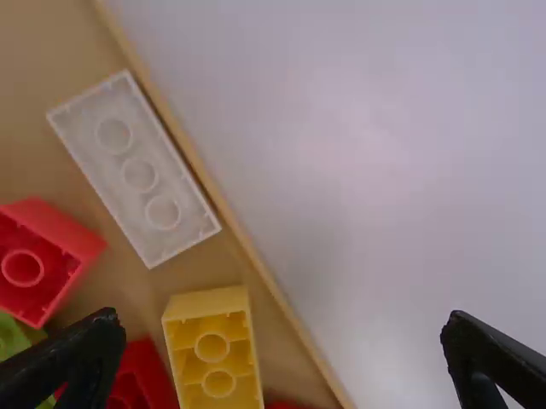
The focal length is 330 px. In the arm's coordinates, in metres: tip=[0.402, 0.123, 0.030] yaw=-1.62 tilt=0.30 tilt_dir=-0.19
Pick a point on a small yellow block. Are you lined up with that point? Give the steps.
Small yellow block: pixel (207, 324)
Going straight down, the gripper lands at: (276, 266)
Error right in the image ≈ -0.027 m
Error up in the image ≈ -0.014 m
Image right, in the arm's axes = (cos(yaw), sin(yaw)) = (cos(-1.62), sin(-1.62)) = (-0.049, -0.999)
Image up, in the arm's axes = (-sin(yaw), cos(yaw)) = (0.999, -0.049)
Move = error right × image right + error up × image up = -0.027 × (-0.049, -0.999) + (-0.014) × (0.999, -0.049) = (-0.013, 0.028) m
Goal = tip + move = (0.402, 0.123) + (-0.013, 0.028) = (0.389, 0.151) m
Length of the move = √((-0.013)² + 0.028²) = 0.031 m
Lined up (within 0.02 m)? 0.031 ≥ 0.02, so no
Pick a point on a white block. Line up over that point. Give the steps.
White block: pixel (108, 128)
Going straight down, the gripper lands at: (276, 266)
Error right in the image ≈ -0.059 m
Error up in the image ≈ 0.058 m
Image right, in the arm's axes = (cos(yaw), sin(yaw)) = (cos(-1.62), sin(-1.62)) = (-0.049, -0.999)
Image up, in the arm's axes = (-sin(yaw), cos(yaw)) = (0.999, -0.049)
Move = error right × image right + error up × image up = -0.059 × (-0.049, -0.999) + 0.058 × (0.999, -0.049) = (0.061, 0.056) m
Goal = tip + move = (0.402, 0.123) + (0.061, 0.056) = (0.463, 0.179) m
Length of the move = √(0.061² + 0.056²) = 0.083 m
Lined up before moving (within 0.02 m)? 0.083 ≥ 0.02, so no
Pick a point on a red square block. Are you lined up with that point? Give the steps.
Red square block: pixel (46, 249)
Going straight down, the gripper lands at: (276, 266)
Error right in the image ≈ -0.081 m
Error up in the image ≈ 0.017 m
Image right, in the arm's axes = (cos(yaw), sin(yaw)) = (cos(-1.62), sin(-1.62)) = (-0.049, -0.999)
Image up, in the arm's axes = (-sin(yaw), cos(yaw)) = (0.999, -0.049)
Move = error right × image right + error up × image up = -0.081 × (-0.049, -0.999) + 0.017 × (0.999, -0.049) = (0.021, 0.080) m
Goal = tip + move = (0.402, 0.123) + (0.021, 0.080) = (0.423, 0.203) m
Length of the move = √(0.021² + 0.080²) = 0.083 m
Lined up (within 0.02 m)? 0.083 ≥ 0.02, so no
